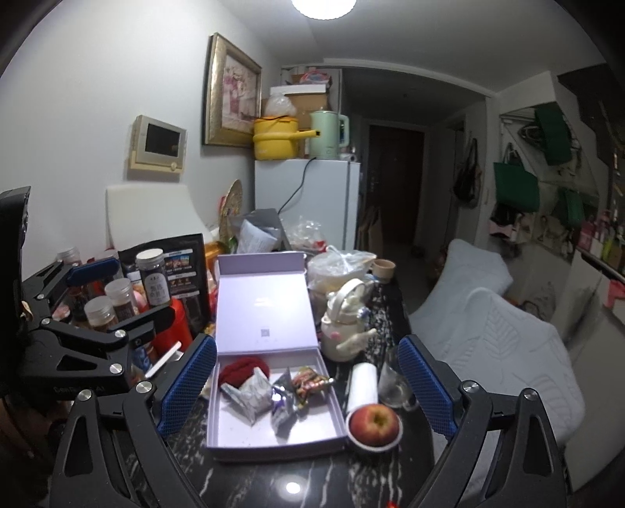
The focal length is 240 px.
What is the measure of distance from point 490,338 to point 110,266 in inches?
26.13

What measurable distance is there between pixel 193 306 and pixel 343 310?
0.36 m

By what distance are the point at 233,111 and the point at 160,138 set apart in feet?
1.52

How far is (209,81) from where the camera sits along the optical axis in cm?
64.6

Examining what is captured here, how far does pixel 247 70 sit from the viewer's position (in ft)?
2.82

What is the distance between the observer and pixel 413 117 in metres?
2.63

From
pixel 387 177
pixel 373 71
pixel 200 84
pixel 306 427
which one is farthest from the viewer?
pixel 387 177

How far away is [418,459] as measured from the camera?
0.936 ft

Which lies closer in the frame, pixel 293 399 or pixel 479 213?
pixel 293 399

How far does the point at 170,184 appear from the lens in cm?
65.9

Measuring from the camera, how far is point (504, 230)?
1.36 m

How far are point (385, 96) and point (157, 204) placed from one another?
8.253 ft

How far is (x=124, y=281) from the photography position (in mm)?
361

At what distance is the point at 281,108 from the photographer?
2.959 feet

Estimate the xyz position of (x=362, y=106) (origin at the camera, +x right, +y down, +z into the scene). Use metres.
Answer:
(0.720, -2.099, 2.593)

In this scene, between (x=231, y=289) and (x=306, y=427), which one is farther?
(x=231, y=289)

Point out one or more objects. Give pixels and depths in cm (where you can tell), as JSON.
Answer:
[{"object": "apple", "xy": [374, 423], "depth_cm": 29.9}, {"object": "counter", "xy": [273, 485]}, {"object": "glass", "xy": [392, 384]}, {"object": "black pouch", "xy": [183, 269], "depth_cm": 51.7}, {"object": "open lavender box", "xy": [273, 430], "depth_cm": 35.7}, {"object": "red knit ball", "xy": [244, 369], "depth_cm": 43.0}]

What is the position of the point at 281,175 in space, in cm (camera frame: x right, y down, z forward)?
(-12.5, -43.4, 108.7)
